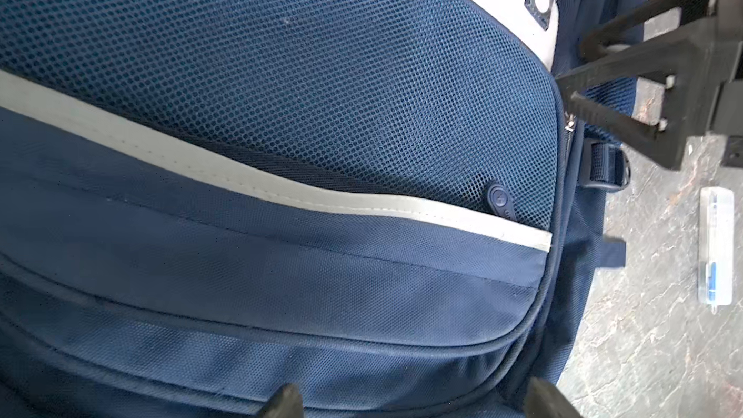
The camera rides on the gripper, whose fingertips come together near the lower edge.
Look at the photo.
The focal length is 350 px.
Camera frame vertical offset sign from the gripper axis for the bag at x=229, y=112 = up
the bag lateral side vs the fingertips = left
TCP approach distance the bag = 6.5 cm
